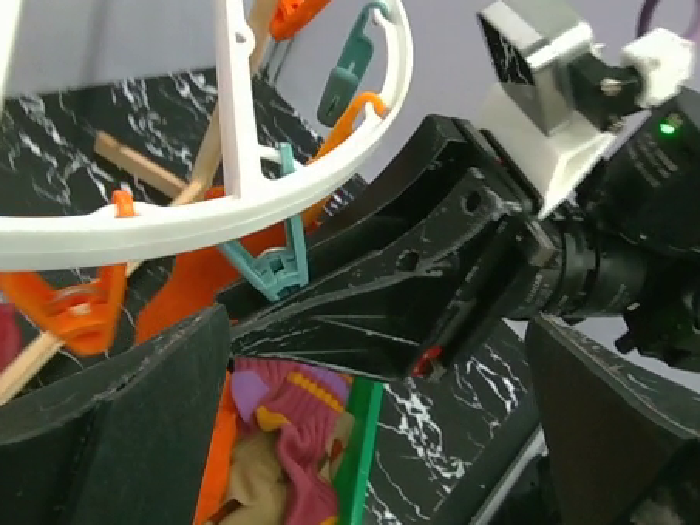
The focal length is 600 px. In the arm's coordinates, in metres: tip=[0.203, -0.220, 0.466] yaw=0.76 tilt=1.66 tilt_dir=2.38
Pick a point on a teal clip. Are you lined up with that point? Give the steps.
Teal clip: at (278, 272)
Spot straight below the gripper: below the image
Gap right in the image ≈ -0.014 m
Gap up in the image ≈ 0.064 m
Image right, in the arm's axes = (cos(yaw), sin(yaw)) = (cos(0.76), sin(0.76)) = (0.725, 0.689)
Image up, in the arm's axes = (-sin(yaw), cos(yaw)) = (-0.689, 0.725)
Move = gap right · image right + gap up · image up = -0.014 · (0.725, 0.689) + 0.064 · (-0.689, 0.725) = (-0.054, 0.037) m
New position = tip + move = (0.203, -0.220) + (-0.054, 0.037) = (0.149, -0.183) m
Length of the move = √((-0.054)² + 0.037²) = 0.065 m
Lined up (within 0.02 m)? 0.065 ≥ 0.02, so no
